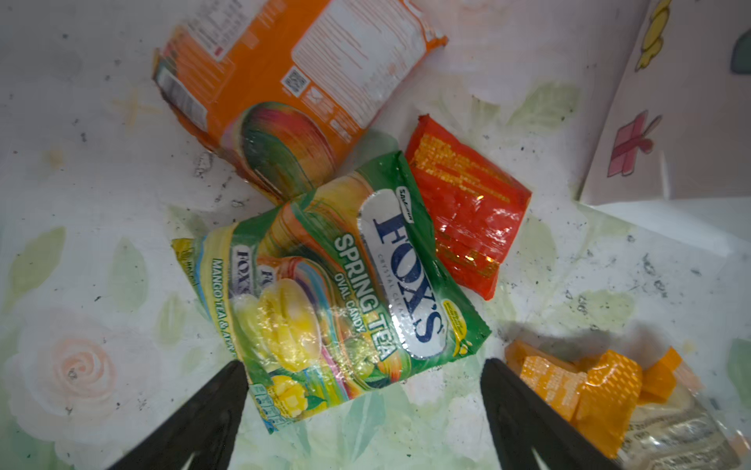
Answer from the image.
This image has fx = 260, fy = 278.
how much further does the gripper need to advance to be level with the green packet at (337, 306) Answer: The green packet at (337, 306): 5.6cm.
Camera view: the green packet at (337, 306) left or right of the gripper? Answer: Left, no doubt.
